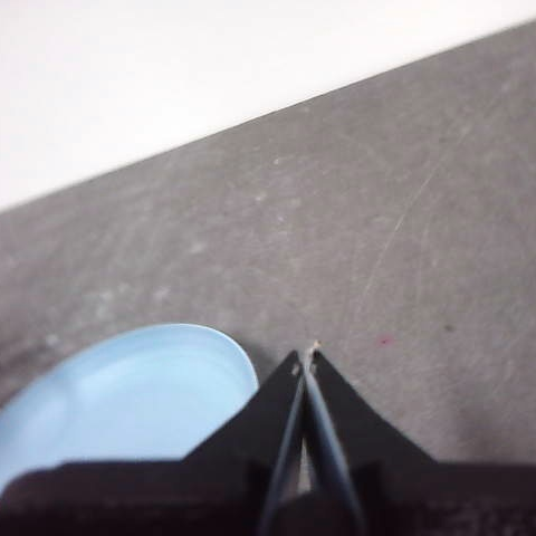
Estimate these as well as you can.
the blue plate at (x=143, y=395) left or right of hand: left
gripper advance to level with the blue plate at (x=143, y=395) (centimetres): 16
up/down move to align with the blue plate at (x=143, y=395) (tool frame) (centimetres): down by 12
